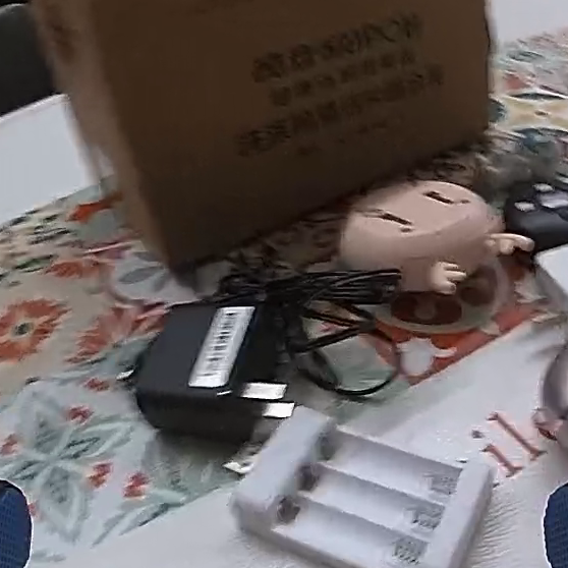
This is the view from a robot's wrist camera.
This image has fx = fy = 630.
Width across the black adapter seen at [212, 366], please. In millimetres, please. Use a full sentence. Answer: The true width of the black adapter seen at [212, 366] is 58 mm.
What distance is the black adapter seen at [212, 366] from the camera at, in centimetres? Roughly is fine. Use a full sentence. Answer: In this image, the depth of the black adapter seen at [212, 366] is roughly 22 cm.
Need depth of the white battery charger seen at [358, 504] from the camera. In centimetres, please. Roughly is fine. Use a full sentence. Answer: From where the picture was taken, the white battery charger seen at [358, 504] is about 20 cm away.
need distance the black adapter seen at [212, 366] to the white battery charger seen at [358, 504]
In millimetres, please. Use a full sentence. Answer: The white battery charger seen at [358, 504] lies at a distance from the black adapter seen at [212, 366] of about 71 mm.
